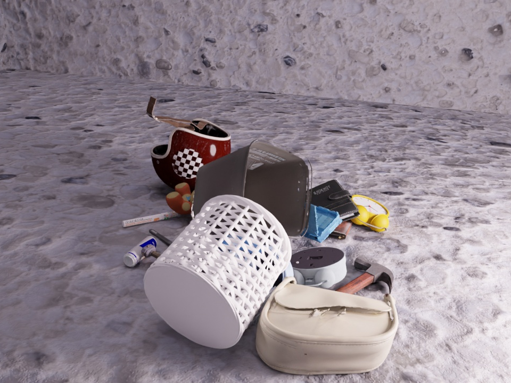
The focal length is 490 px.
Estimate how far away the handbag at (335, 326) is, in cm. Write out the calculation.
Edge pixels: (257, 326), (397, 326)
True size ≈ 23.2 cm
Apparent size = 397 - 257 = 140 px
Depth = focal length * true size / apparent size = 490 * 23.2 / 140 = 81.2 cm
